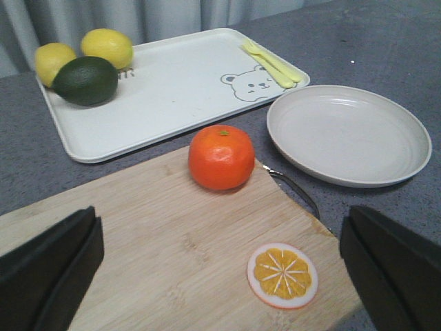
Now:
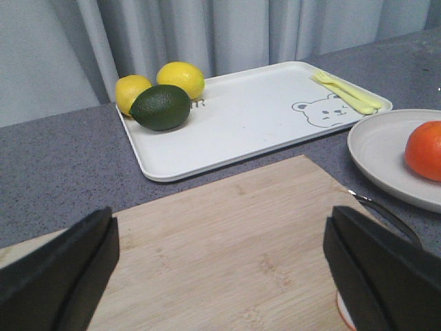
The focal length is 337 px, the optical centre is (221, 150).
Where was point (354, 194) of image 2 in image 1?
[268, 169]
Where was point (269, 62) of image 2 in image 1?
[202, 26]
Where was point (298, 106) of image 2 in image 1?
[227, 78]
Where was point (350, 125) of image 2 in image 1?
[272, 100]
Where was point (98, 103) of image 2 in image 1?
[16, 72]
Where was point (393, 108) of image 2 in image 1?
[310, 83]
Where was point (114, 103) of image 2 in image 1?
[34, 71]
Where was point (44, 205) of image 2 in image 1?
out of view
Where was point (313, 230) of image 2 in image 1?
[231, 208]
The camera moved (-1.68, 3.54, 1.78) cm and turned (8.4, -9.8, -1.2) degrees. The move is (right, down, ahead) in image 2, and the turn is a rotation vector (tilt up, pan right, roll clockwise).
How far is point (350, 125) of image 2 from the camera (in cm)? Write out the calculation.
In image 1: (272, 100)
Lens distortion: small
With the camera's turn undone = (272, 100) rotated by (-8.4, 9.8, 1.2) degrees = (333, 151)
Parallax in y = 151 - 125 = 26 px
Pixels from centre = 151 - 150 = 1 px
Depth = (focal length * move down - pixels from centre * move ahead) / parallax = (337 * 3.54 - 1 * 1.78) / 26 = (1192.98 - 1.78) / 26 = 1191.2 / 26 = 45.8 cm
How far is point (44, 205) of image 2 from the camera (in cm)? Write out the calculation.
In image 1: out of view, so can't triangulate
Depth ~ 38.1 cm
